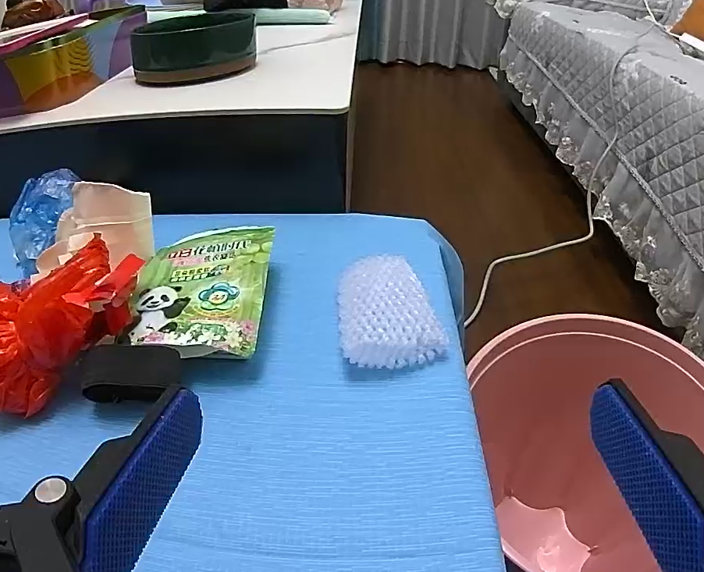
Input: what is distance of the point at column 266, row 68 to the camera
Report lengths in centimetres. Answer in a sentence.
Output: The z-distance from the camera to the point at column 266, row 68 is 48.0 centimetres.
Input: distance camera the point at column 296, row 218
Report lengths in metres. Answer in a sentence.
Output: Measured from the camera, the point at column 296, row 218 is 0.424 metres away.
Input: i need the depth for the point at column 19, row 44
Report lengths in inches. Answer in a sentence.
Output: Measured from the camera, the point at column 19, row 44 is 13.6 inches away.
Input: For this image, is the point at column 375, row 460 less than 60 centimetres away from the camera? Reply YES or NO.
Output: YES
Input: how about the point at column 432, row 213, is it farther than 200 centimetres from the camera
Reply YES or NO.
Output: NO
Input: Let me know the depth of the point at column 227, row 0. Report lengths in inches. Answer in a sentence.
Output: Seen from the camera, the point at column 227, row 0 lies at a depth of 26.7 inches.
